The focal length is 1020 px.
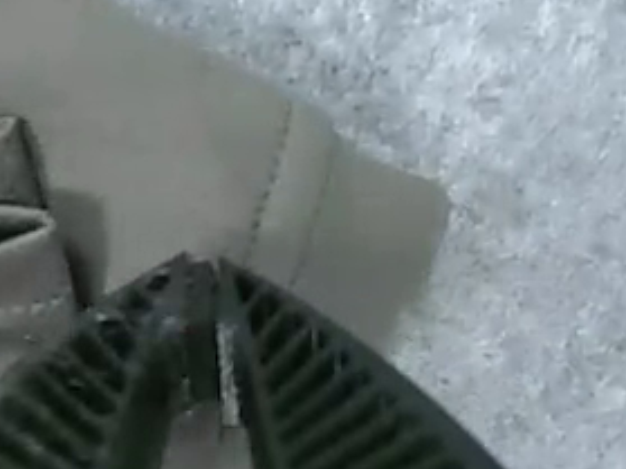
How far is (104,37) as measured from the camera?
145 millimetres

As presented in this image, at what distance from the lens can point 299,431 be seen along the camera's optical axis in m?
0.10

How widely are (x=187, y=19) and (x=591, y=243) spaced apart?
78 millimetres

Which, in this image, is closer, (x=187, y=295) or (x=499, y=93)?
(x=187, y=295)

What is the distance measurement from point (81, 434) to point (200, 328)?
0.092 ft

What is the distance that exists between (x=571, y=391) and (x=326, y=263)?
5.2 cm

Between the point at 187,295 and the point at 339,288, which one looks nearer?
the point at 187,295

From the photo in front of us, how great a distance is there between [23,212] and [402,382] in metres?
0.07

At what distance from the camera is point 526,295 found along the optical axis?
17.4 centimetres

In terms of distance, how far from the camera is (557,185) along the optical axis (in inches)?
6.75

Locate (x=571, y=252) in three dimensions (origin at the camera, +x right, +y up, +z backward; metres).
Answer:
(0.043, -0.003, -0.175)

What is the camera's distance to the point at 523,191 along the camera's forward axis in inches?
6.70

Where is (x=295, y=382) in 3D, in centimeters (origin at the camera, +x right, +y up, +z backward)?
(-0.2, -1.6, -11.0)

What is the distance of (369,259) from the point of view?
162 mm

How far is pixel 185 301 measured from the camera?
0.413ft

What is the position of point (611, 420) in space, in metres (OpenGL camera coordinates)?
(0.052, -0.032, -0.183)

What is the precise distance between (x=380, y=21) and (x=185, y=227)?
0.04 m

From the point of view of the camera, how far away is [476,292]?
6.77 inches

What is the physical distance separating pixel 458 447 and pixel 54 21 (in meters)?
0.08

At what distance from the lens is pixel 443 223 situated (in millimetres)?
165

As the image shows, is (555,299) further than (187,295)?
Yes
